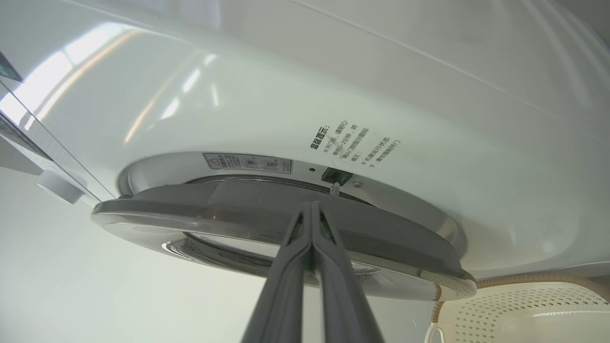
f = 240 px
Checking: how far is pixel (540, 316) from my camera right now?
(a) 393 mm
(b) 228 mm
(a)
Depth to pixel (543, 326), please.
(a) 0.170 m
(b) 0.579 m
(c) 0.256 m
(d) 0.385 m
(d)
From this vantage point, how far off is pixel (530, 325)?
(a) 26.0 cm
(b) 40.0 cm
(b)
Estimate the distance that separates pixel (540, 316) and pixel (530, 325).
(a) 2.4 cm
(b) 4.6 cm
(a)
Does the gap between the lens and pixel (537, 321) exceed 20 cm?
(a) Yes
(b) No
(a)
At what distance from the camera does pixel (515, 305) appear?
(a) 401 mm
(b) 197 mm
(a)
